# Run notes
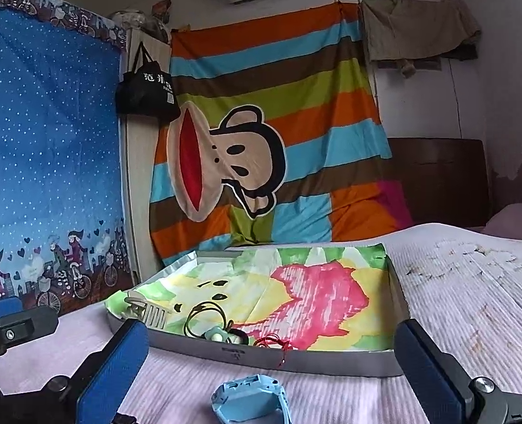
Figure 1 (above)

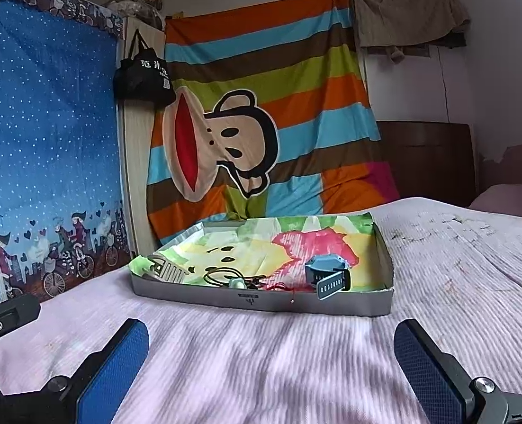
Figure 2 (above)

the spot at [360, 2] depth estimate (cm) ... 146.9
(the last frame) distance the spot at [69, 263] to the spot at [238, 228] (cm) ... 77.2
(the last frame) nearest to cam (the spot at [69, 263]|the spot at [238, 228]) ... spot at [238, 228]
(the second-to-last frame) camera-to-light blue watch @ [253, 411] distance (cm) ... 18.7
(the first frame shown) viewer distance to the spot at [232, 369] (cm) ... 25.3
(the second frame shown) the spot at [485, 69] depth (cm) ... 117.4
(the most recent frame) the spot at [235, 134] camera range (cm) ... 166.3
